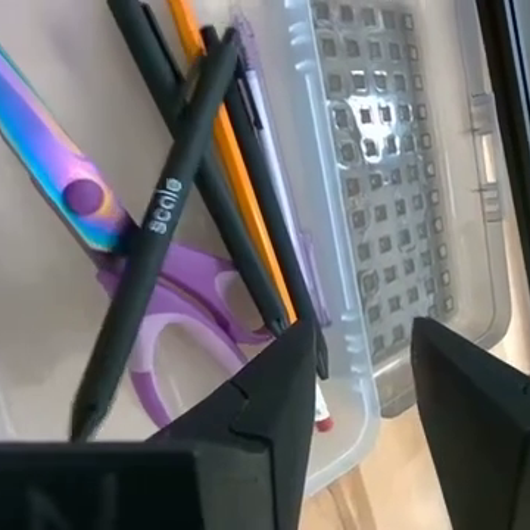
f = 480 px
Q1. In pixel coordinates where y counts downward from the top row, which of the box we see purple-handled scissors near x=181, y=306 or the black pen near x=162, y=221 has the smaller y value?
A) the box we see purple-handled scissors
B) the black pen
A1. B)

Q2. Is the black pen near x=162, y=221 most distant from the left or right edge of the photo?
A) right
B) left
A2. A)

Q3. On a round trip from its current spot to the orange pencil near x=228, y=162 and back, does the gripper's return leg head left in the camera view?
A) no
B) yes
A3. A)

